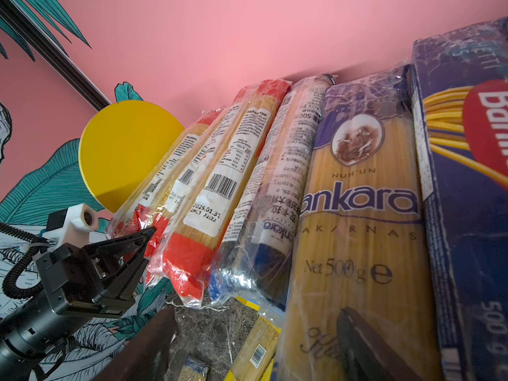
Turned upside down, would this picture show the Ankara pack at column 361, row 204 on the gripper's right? no
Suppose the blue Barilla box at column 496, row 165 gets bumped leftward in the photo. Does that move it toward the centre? yes
